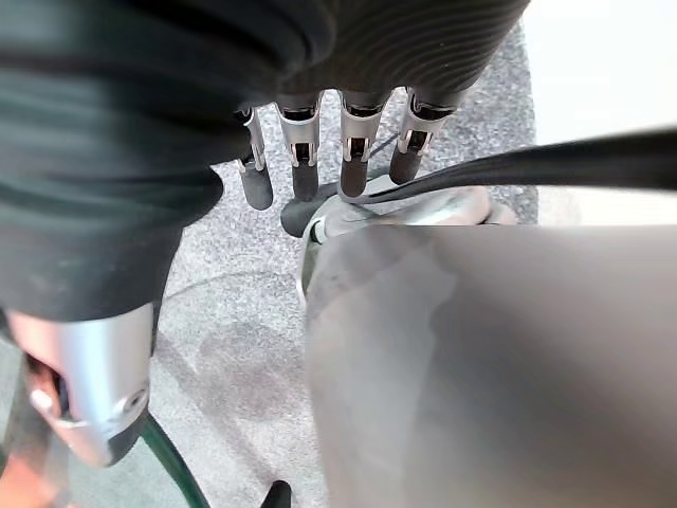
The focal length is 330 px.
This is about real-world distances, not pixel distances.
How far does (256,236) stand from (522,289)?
0.525 m

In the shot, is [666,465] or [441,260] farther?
[441,260]

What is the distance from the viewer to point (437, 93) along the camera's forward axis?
0.092m

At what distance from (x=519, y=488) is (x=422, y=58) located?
89mm

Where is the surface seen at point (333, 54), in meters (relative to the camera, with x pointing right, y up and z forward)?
(0.002, 0.044, 0.069)

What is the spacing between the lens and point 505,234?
0.283ft

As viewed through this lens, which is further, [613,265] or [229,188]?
[229,188]

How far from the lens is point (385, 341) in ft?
0.284

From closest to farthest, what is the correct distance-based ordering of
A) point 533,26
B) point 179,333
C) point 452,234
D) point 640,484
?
1. point 640,484
2. point 452,234
3. point 533,26
4. point 179,333

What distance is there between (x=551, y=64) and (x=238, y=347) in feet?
2.245

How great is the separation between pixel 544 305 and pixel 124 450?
0.098 m

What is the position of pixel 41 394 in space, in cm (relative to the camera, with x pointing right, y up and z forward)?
(-5.2, -2.3, 6.2)

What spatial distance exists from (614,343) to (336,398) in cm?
5.4

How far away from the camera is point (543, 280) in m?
0.069

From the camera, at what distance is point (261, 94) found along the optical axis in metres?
0.063

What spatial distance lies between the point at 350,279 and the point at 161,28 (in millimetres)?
120

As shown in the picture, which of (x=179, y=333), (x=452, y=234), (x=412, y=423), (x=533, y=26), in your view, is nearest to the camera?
(x=412, y=423)

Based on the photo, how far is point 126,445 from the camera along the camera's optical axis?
3.17 inches

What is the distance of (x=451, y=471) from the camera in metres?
0.067

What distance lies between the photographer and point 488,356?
0.060 metres

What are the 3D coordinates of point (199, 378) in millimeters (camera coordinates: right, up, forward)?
(-249, -216, 677)

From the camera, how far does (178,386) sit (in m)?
0.690

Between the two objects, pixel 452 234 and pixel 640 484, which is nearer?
pixel 640 484
